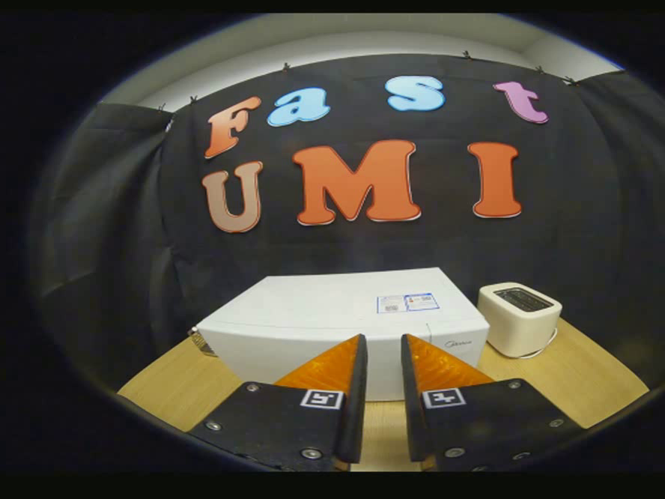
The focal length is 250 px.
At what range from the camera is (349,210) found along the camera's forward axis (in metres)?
0.76

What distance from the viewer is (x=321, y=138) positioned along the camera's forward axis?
74.5cm

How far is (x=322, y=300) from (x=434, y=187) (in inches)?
20.50

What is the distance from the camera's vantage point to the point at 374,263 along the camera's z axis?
0.78 m

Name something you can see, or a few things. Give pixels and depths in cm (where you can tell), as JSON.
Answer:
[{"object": "light wooden worktop", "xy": [594, 381]}, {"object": "small printed label", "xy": [411, 301], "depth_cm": 36.3}, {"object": "small white toaster", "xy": [520, 318], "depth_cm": 35.4}, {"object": "white microwave", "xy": [340, 318], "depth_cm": 34.3}]

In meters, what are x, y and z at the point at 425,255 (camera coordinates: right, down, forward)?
(0.290, 0.020, 0.726)

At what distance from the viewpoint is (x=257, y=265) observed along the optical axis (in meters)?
0.91

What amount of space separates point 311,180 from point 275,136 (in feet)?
0.84

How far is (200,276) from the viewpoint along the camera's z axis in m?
1.01

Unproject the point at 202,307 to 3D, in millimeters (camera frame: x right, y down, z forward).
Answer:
(-645, 308, 1039)

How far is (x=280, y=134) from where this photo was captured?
0.78m

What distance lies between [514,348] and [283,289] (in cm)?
52.0

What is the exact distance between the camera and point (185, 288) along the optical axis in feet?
3.39

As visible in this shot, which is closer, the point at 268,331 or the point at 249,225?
the point at 268,331

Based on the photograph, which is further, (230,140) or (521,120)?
(230,140)

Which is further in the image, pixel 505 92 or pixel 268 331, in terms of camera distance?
pixel 505 92

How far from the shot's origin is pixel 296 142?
0.77 metres

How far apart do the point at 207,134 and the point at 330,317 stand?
1.05 meters
